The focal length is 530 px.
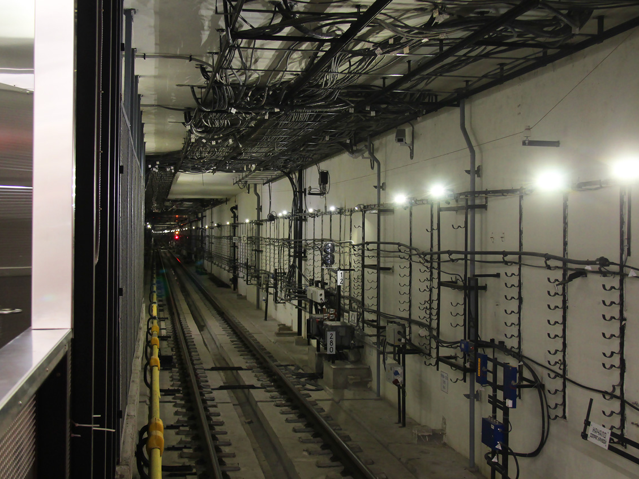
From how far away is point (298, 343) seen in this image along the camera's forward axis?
12872mm

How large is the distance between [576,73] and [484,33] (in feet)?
4.28

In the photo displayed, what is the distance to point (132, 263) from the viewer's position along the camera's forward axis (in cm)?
592

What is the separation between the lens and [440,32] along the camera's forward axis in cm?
430

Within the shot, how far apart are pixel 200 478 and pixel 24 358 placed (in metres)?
5.36

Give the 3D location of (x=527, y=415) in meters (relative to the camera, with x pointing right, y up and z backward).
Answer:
(2.20, -1.87, -5.63)

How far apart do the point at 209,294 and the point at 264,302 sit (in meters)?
5.06

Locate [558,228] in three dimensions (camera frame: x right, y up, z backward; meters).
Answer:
(2.34, 0.11, -5.23)

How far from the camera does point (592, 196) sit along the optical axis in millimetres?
4802

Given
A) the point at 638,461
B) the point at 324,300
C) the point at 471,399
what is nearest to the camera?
the point at 638,461

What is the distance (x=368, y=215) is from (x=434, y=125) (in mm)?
2617

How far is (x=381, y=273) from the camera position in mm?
9328

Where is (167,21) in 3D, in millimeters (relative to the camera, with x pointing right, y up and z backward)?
(-1503, 2156, -5232)

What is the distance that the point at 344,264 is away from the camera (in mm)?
10902

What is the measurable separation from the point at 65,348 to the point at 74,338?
0.28 m

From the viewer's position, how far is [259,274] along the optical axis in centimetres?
1771

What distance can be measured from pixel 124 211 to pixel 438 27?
2.93m

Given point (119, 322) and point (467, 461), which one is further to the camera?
point (467, 461)

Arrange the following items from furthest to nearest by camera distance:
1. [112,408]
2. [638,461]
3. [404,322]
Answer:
[404,322], [638,461], [112,408]

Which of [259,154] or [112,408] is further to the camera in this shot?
[259,154]

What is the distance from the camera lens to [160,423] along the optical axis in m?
3.49

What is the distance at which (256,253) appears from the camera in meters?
19.1

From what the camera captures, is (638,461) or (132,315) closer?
(638,461)
